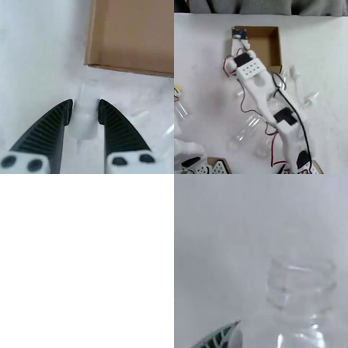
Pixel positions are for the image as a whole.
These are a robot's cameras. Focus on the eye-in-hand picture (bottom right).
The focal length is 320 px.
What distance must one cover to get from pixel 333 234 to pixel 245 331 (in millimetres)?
54

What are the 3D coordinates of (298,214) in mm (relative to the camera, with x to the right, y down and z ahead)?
(16, -19, 135)

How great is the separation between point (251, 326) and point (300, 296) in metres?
0.02

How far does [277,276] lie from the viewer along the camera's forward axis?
0.433 feet

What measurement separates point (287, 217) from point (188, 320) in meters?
0.06

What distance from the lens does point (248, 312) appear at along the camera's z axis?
0.451ft

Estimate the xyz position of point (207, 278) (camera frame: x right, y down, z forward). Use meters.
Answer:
(-0.023, 0.007, 0.137)

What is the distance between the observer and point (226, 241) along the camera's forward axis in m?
0.14

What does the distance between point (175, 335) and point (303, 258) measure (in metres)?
0.06

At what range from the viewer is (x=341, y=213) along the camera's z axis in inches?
5.32

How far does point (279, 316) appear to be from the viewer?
0.406ft

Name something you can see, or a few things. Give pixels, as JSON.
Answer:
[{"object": "clear bottle", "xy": [298, 284]}]

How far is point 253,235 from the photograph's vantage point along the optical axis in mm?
136

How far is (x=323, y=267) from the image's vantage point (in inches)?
5.30

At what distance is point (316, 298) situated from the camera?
12.6 cm
